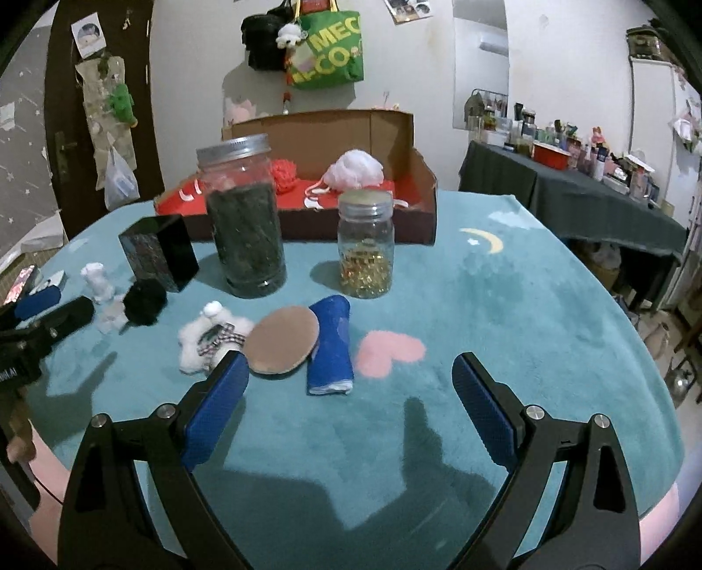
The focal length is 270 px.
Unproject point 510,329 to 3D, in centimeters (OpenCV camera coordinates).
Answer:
(12.2, 3.8, 17.7)

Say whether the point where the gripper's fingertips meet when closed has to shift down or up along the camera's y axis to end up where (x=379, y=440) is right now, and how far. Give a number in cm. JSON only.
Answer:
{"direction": "down", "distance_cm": 4.5}

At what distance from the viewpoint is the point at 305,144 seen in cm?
46.4

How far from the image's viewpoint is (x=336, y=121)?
17.15 inches

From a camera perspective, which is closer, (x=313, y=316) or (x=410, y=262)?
(x=313, y=316)

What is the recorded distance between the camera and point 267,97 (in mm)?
1103

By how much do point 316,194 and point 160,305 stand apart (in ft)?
0.974

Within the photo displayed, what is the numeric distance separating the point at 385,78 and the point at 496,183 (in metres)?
0.715

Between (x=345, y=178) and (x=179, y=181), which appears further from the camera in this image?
(x=179, y=181)

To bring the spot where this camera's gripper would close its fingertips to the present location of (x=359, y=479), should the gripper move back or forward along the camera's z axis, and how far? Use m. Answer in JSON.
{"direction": "back", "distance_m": 0.027}

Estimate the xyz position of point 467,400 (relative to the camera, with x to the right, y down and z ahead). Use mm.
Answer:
(48, 49, 95)

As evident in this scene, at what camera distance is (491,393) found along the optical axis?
7.7 centimetres

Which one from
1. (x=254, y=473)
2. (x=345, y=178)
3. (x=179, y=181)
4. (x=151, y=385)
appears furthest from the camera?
(x=179, y=181)

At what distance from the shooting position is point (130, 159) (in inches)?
41.37

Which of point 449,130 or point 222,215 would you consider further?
point 449,130

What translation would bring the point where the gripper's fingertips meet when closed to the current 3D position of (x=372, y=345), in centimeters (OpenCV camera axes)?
(1.5, 0.7, 4.6)

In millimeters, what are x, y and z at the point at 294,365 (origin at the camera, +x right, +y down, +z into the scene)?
(-31, 48, 146)

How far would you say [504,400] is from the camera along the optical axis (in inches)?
2.80

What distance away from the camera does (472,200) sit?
1.410ft

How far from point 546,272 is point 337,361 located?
9.60 inches

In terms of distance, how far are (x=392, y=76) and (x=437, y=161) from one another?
487mm

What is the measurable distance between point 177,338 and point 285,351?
3.95 inches

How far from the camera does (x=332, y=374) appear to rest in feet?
0.470

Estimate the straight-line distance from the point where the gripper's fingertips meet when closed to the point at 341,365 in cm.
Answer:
2.2

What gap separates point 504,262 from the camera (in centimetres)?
25.5

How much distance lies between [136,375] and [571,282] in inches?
16.08

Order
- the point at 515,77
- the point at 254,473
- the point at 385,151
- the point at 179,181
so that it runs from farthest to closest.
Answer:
1. the point at 179,181
2. the point at 515,77
3. the point at 385,151
4. the point at 254,473
